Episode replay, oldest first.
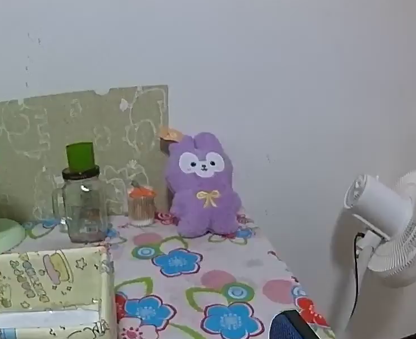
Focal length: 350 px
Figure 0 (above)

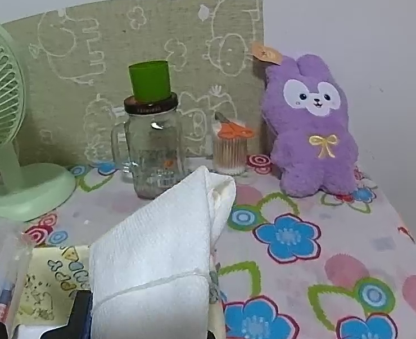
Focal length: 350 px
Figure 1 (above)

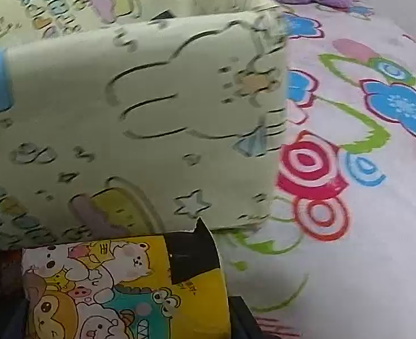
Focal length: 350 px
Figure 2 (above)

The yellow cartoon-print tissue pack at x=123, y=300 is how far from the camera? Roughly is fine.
0.10 metres
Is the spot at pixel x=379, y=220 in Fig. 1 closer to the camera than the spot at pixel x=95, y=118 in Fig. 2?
No
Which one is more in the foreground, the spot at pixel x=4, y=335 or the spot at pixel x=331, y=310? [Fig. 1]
The spot at pixel x=4, y=335
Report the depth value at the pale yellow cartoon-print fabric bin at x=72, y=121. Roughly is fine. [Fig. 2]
0.10 metres
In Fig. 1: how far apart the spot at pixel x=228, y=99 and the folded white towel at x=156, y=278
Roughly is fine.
0.51 metres
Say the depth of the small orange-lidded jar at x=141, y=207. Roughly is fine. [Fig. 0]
0.68 metres
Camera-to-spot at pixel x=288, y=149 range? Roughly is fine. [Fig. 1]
0.48 metres
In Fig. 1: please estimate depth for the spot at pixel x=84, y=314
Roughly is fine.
0.09 metres
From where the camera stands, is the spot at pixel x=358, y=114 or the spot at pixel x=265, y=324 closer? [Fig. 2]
The spot at pixel x=265, y=324
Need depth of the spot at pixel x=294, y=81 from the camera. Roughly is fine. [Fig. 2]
0.26 metres
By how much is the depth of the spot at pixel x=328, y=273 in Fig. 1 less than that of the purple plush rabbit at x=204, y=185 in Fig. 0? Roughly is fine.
0.31 metres
